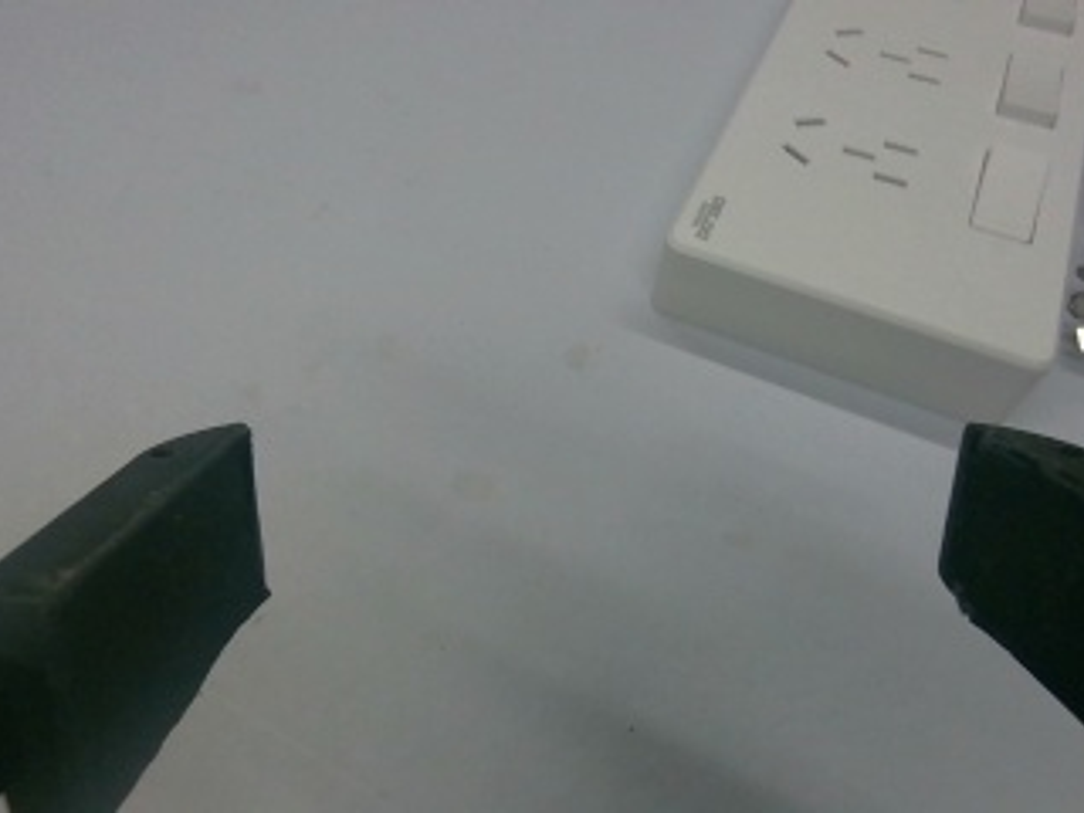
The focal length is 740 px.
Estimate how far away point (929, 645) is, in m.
0.144
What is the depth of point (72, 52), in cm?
25.9
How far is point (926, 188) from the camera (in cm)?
17.7
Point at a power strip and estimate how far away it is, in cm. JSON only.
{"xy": [868, 245], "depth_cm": 16.8}
